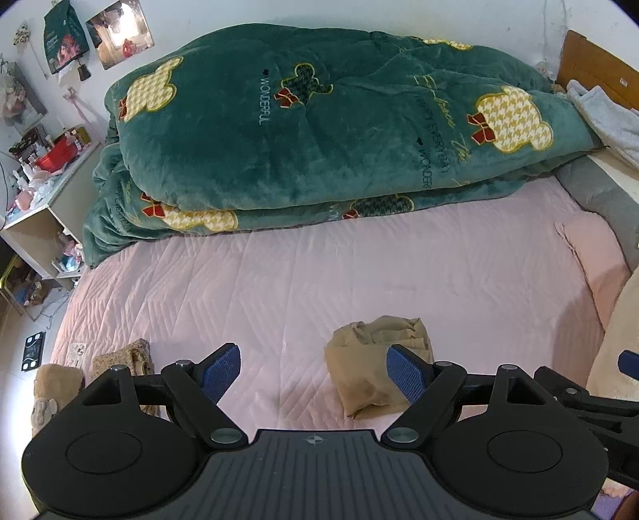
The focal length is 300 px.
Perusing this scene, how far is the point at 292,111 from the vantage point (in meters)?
0.63

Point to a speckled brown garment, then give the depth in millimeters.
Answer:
(123, 357), 543 millimeters

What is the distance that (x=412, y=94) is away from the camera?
59.4 cm

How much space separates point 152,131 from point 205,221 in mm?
271

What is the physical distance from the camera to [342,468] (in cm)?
5.1

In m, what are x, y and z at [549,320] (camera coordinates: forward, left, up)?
(0.499, -0.506, -0.092)

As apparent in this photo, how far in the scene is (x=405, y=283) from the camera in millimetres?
618

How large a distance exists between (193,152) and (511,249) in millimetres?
773

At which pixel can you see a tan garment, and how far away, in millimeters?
[372, 364], 471 millimeters

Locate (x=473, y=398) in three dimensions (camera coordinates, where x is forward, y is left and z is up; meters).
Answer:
(0.084, -0.052, -0.040)

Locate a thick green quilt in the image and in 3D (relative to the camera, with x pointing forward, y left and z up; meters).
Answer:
[299,131], at (0.616, 0.035, 0.327)

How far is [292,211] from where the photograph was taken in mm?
693

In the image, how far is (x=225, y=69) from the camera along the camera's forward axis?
0.60m

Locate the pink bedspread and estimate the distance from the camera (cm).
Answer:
[319, 280], 64.9 cm

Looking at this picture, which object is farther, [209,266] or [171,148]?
[209,266]

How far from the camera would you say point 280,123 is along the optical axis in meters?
0.62

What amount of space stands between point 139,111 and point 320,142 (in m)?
0.49

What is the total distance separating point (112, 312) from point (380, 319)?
26.94 inches

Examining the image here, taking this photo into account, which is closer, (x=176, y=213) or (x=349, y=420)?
(x=349, y=420)

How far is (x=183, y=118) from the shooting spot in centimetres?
58.4
